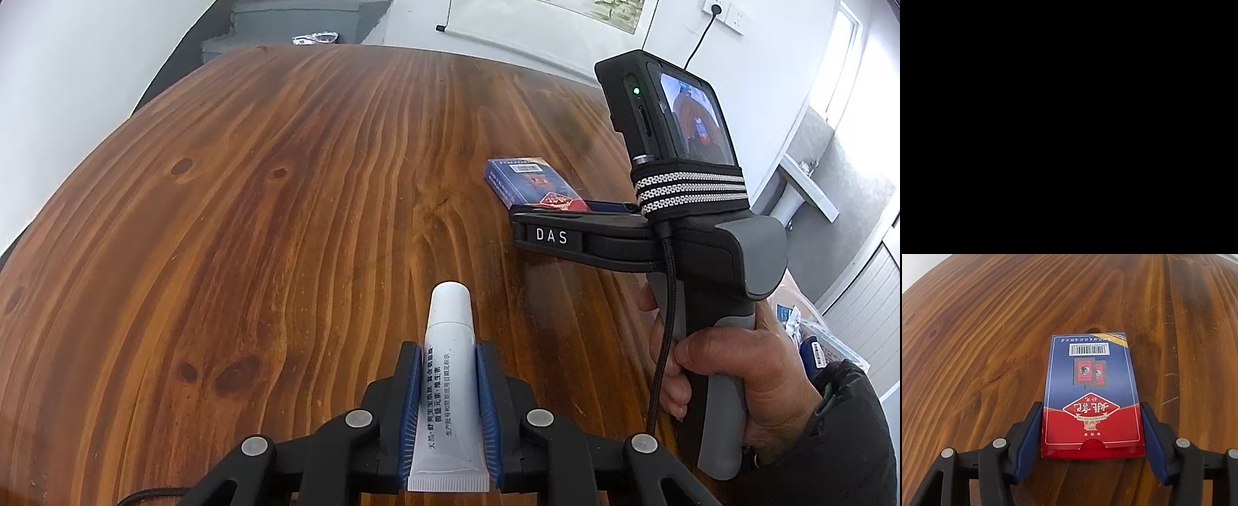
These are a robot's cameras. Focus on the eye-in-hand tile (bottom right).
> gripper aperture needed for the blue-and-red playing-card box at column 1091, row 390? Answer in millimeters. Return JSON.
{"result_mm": 55}
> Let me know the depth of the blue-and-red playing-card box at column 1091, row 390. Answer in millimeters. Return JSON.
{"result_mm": 110}
